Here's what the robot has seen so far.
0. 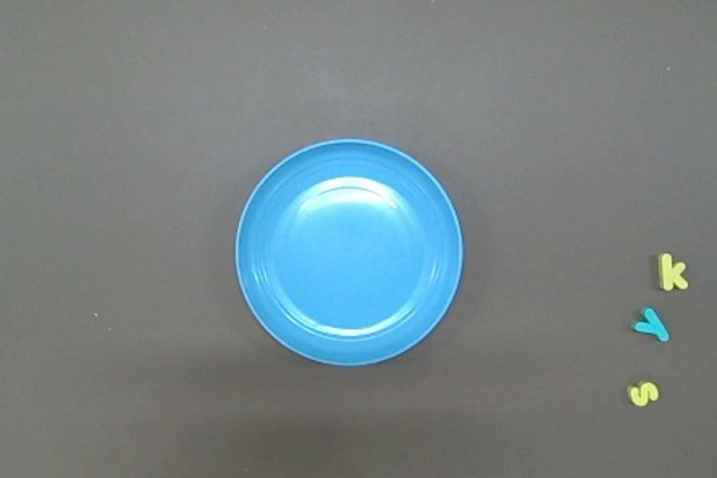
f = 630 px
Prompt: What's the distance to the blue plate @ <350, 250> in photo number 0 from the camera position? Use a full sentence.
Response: Judging by eye, the blue plate @ <350, 250> in photo number 0 is 56.4 cm from the camera.

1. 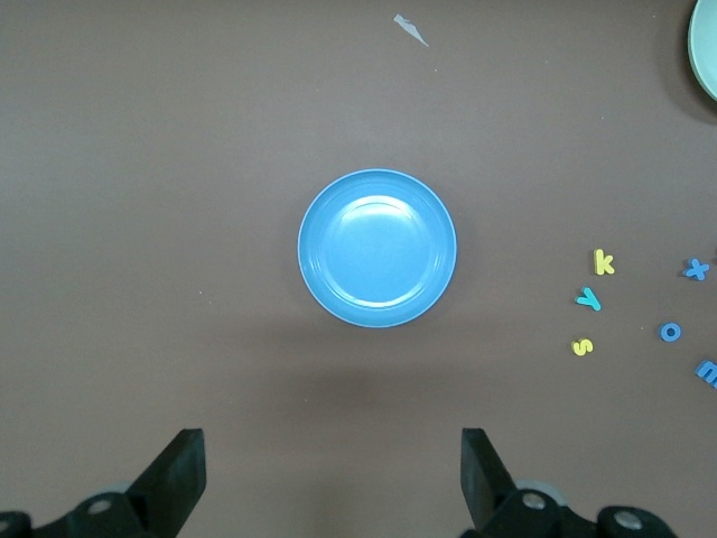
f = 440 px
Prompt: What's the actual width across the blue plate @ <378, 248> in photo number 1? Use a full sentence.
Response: For the blue plate @ <378, 248> in photo number 1, the width is 19.7 cm.

